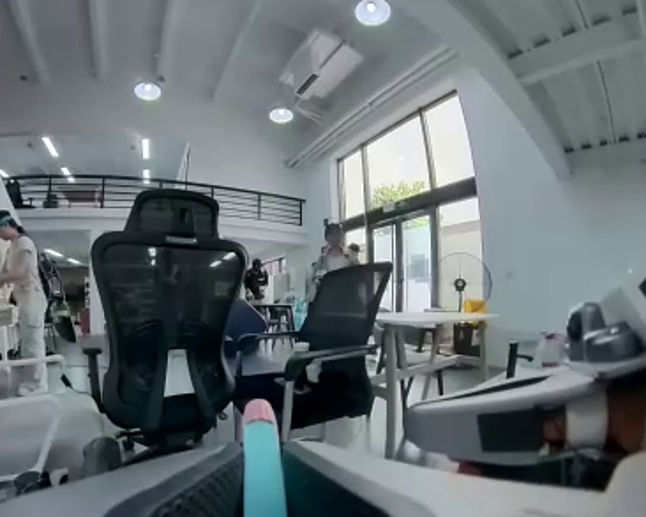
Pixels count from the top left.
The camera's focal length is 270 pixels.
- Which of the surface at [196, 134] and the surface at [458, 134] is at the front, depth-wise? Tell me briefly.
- The surface at [458, 134] is nearer the lens.
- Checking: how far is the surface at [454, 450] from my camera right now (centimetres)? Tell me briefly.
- Maybe 11 centimeters.
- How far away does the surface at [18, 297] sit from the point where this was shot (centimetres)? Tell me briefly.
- Its depth is about 121 centimeters.
